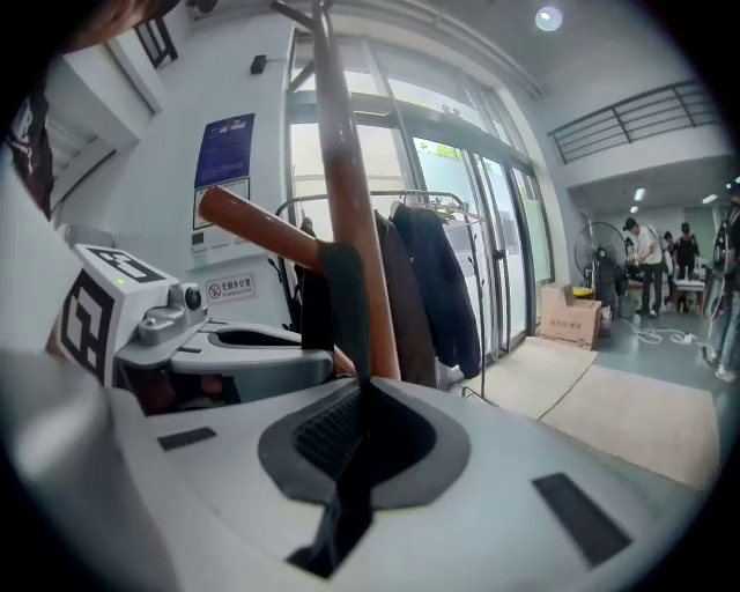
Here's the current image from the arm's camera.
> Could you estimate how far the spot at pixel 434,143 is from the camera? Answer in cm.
134.2 cm, roughly.
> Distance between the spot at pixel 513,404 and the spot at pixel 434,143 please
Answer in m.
2.499 m
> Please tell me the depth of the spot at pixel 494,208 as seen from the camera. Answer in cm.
I'd estimate 150.4 cm.
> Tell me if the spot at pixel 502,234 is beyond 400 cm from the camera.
Nope.
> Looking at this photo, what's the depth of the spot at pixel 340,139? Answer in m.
It's 0.118 m away.
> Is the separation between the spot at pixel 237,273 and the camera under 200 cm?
Yep.
